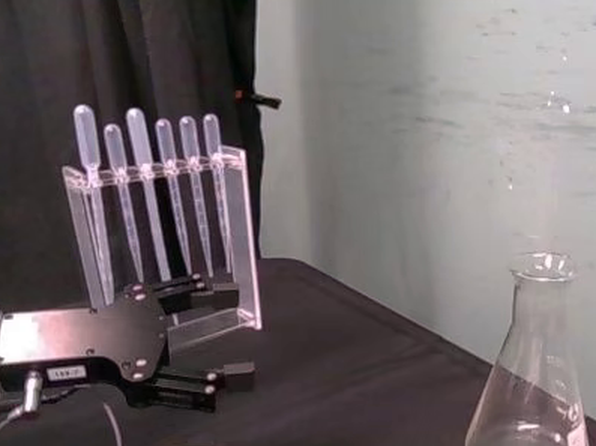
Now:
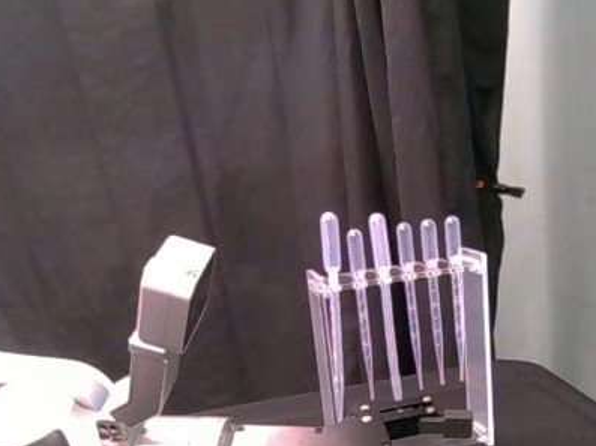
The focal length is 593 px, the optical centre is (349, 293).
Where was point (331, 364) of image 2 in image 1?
[97, 262]
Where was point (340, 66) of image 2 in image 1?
out of view
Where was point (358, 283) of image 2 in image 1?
[119, 178]
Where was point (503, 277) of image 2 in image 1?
[265, 186]
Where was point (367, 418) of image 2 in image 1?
[140, 296]
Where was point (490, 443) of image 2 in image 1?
[258, 327]
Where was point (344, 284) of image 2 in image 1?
[105, 180]
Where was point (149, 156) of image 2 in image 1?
out of view
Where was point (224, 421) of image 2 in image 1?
out of view
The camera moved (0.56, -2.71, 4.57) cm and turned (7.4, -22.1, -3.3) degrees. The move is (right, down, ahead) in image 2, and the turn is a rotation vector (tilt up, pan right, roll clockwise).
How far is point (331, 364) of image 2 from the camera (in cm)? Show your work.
In image 1: (97, 262)
Lens distortion: small
With the camera's turn undone = (97, 262) rotated by (-7.4, 22.1, 3.3) degrees = (339, 332)
Parallax in y = 332 − 364 = -32 px
Pixels from centre = 332 − 293 = 39 px
Depth = (focal length × move down − pixels from centre × move ahead) / parallax = (593 × (-2.71) − 39 × 4.57) / (-32) = (-1607.03 − 178.23) / (-32) = -1785.26 / (-32) = 55.8 cm
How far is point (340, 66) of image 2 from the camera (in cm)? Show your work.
In image 1: out of view, so can't triangulate
Estimated depth ≈ 100.7 cm
